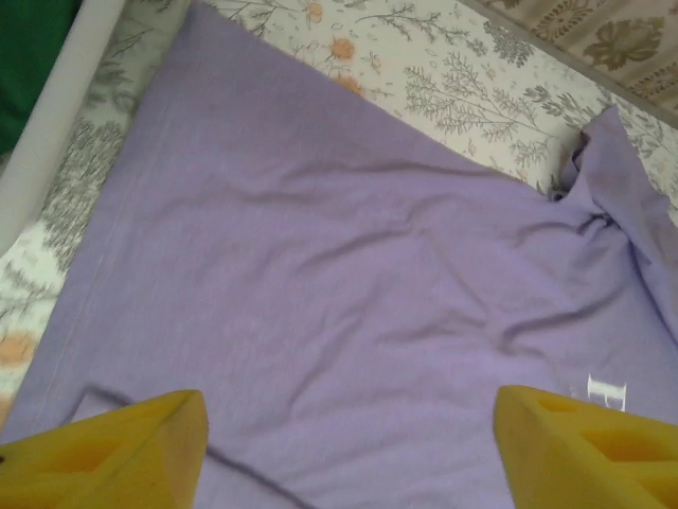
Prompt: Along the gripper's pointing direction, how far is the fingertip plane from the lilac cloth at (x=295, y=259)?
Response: 7.6 inches.

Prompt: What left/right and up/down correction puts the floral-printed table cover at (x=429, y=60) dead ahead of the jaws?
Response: Right 2.9 inches / up 2.7 inches.

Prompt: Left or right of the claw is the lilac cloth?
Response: Left.

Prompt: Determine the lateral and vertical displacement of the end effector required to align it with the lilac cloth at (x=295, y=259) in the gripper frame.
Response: Left 1.4 inches / down 2.3 inches.

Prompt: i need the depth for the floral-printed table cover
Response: 14.2 inches.

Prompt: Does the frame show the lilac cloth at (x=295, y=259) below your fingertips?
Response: No.

